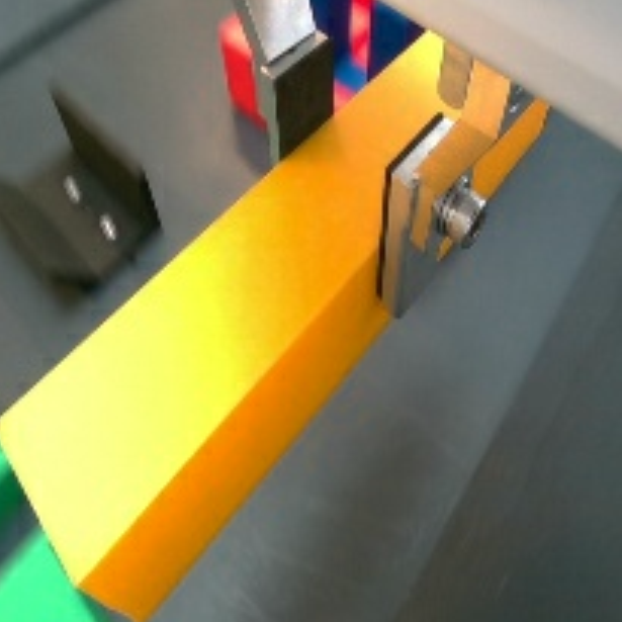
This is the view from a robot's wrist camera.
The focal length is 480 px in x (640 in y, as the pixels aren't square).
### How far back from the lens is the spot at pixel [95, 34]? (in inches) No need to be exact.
Looks like 21 inches.

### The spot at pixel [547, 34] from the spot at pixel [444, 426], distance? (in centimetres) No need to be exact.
About 27 centimetres.

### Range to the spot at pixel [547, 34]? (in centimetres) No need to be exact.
6 centimetres.

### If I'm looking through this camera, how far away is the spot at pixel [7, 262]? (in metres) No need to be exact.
Maybe 0.39 metres.

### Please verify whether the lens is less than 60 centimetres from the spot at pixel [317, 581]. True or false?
true

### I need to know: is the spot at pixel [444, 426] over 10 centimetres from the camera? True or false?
true

